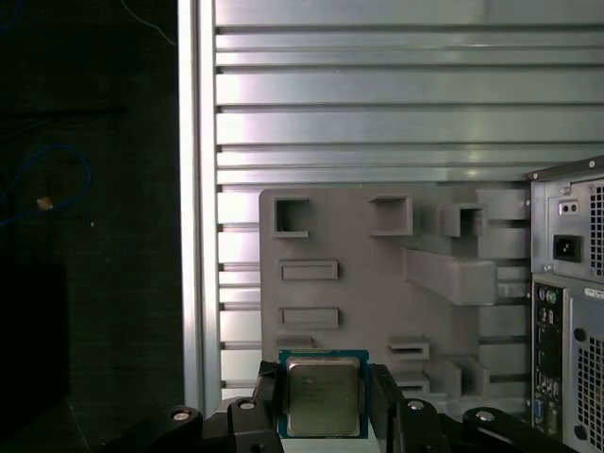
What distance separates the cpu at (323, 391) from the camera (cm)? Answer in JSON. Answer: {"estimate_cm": 15.0}
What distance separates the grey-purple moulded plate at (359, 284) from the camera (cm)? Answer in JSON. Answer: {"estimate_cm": 37.1}
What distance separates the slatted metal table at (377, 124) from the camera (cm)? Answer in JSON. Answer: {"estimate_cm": 37.8}
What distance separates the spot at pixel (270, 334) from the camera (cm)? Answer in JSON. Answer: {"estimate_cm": 37.1}
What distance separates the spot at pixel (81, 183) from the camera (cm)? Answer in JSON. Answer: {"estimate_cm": 122.6}
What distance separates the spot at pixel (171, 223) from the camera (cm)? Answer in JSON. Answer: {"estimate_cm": 122.4}
